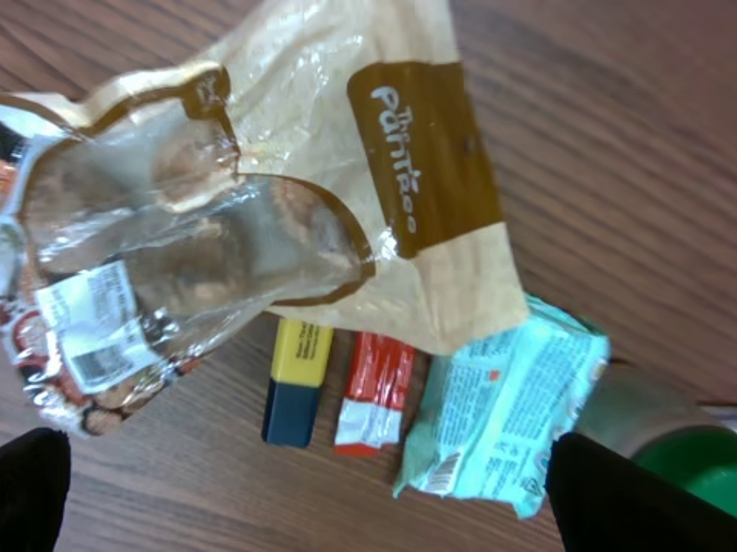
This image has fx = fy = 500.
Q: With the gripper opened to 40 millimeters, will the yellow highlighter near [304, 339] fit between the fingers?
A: yes
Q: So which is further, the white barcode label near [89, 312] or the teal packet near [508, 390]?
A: teal packet
